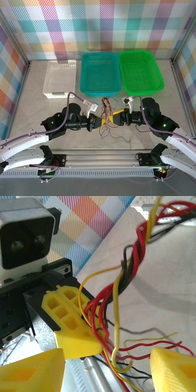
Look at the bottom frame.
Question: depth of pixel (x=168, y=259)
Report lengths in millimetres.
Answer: approx. 403 millimetres

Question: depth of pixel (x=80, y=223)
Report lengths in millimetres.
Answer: approx. 695 millimetres

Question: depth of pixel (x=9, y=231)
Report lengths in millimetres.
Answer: approx. 104 millimetres

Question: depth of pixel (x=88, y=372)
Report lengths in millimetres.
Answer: approx. 427 millimetres

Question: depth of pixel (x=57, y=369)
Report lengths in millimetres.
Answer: approx. 85 millimetres

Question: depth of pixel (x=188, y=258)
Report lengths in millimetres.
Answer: approx. 365 millimetres

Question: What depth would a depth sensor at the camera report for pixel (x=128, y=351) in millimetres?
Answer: approx. 370 millimetres

